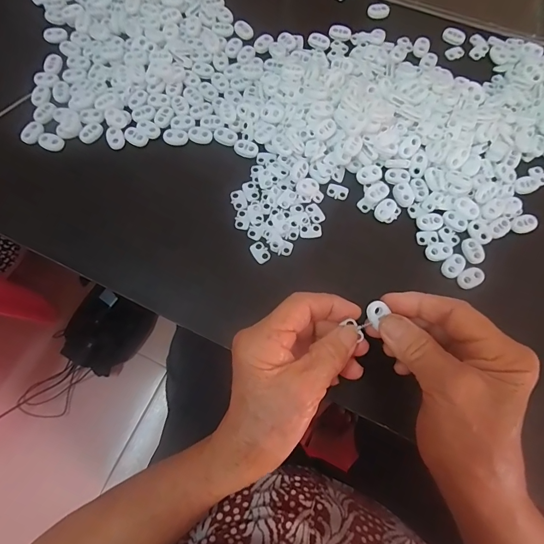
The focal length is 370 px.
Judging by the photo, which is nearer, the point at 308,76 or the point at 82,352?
the point at 308,76

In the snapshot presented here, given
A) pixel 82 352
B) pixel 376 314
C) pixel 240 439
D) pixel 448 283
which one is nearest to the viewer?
pixel 240 439

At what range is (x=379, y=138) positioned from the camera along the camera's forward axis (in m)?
0.329

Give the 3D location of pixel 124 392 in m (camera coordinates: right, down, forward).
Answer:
(-0.415, 0.340, 1.046)

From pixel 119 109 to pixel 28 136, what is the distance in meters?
0.085

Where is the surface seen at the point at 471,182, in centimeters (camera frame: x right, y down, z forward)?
(17.5, -7.9, 32.5)

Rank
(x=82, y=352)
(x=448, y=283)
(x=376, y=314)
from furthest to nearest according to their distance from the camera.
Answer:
(x=82, y=352), (x=448, y=283), (x=376, y=314)

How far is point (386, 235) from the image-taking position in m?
0.326

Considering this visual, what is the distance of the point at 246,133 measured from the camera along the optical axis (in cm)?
34.3

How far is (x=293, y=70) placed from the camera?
1.153ft

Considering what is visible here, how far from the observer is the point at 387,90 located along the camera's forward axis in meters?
0.343

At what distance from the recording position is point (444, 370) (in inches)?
8.23

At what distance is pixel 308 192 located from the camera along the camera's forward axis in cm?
32.7

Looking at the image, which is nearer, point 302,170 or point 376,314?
point 376,314

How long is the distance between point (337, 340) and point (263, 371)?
5.5 cm

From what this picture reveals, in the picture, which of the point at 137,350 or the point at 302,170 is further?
the point at 137,350

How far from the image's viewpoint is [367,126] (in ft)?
1.062

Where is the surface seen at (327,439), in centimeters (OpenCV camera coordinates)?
(11.4, 34.6, 76.6)

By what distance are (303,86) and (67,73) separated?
0.753 feet

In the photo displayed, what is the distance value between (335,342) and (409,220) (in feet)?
0.492

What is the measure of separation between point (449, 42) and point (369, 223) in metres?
0.225

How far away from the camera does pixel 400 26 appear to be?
1.271 ft
